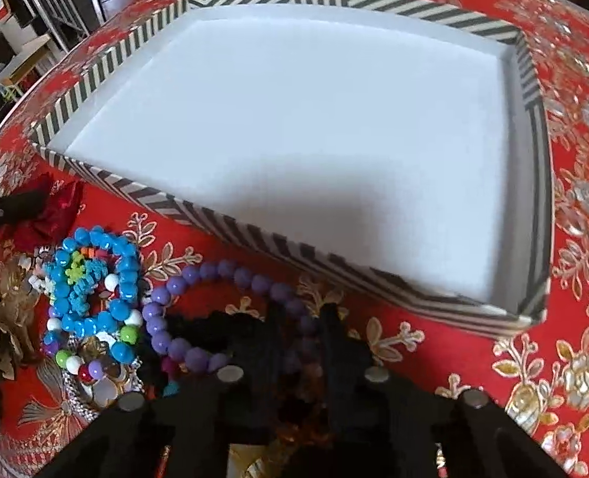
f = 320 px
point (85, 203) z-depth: 18.8 centimeters.
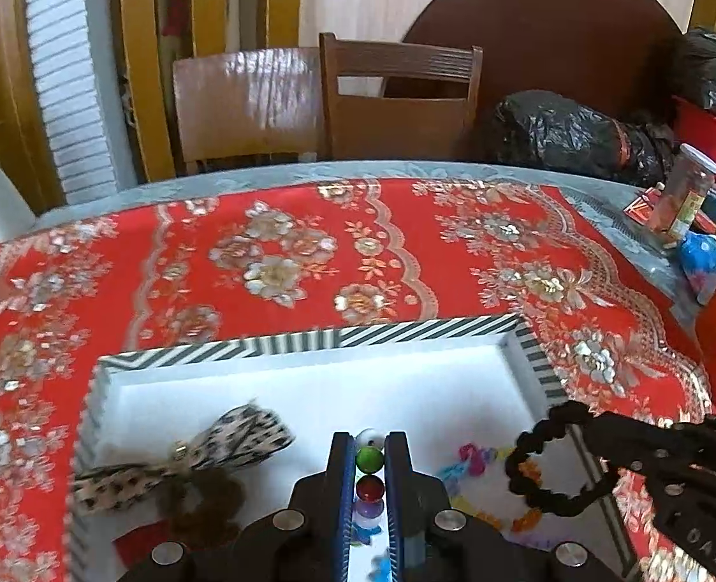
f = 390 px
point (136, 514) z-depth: 19.1 centimeters.
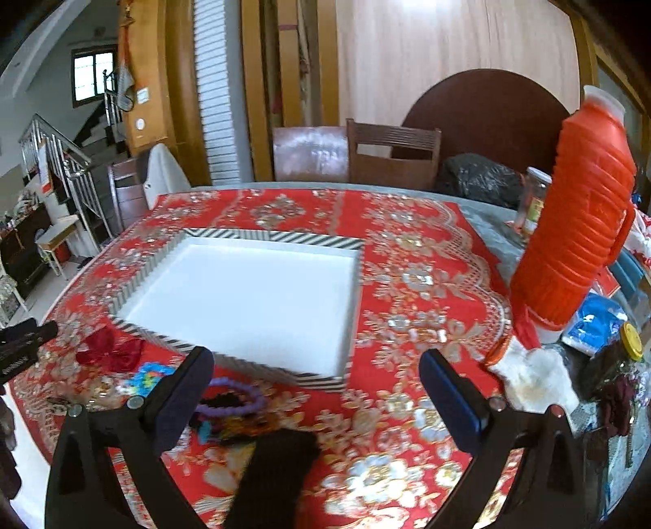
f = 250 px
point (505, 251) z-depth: 41.4 centimeters.
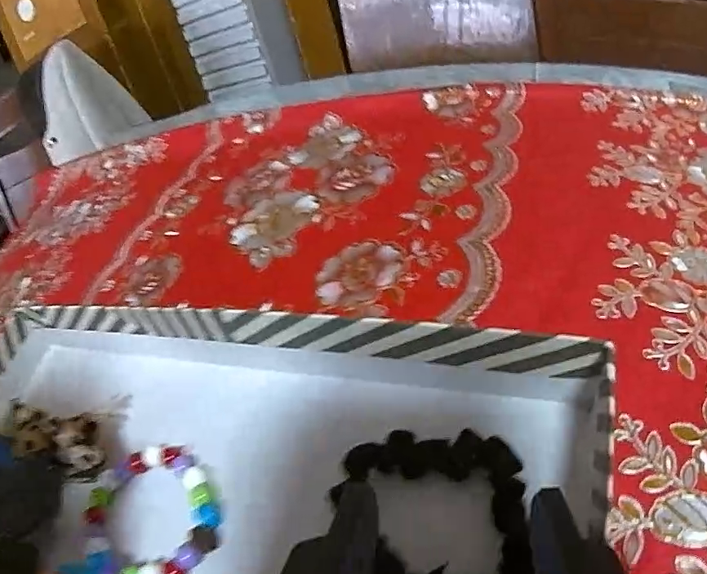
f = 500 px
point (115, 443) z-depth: 21.3 centimeters.
